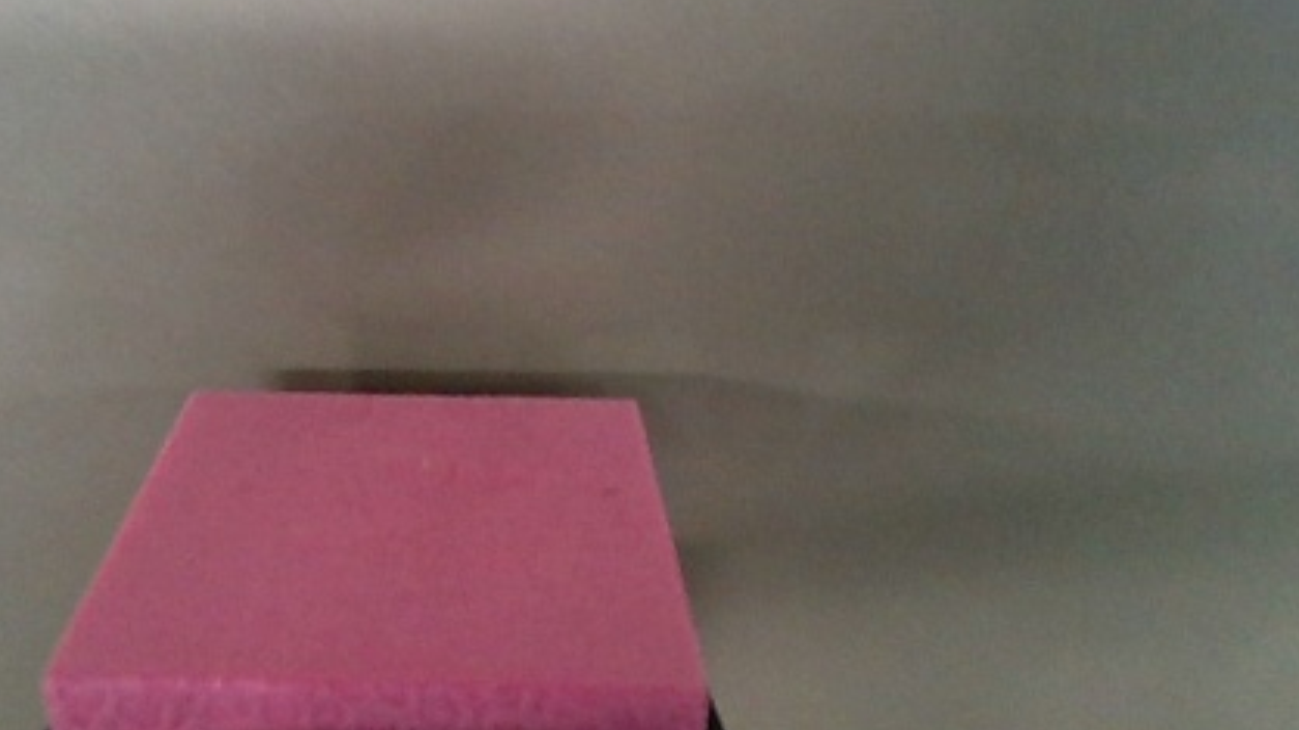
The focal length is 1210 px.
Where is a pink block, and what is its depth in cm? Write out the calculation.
Pixel: (380, 691)
Endpoints: (48, 694), (703, 694)
Size in the image = 703 - 48 = 655 px
Actual size ≈ 5.9 cm
Depth = focal length × actual size / size in the image = 1210 × 5.9 / 655 = 10.9 cm
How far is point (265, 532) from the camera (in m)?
0.129
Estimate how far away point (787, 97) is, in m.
0.156
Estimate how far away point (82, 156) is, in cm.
15.9
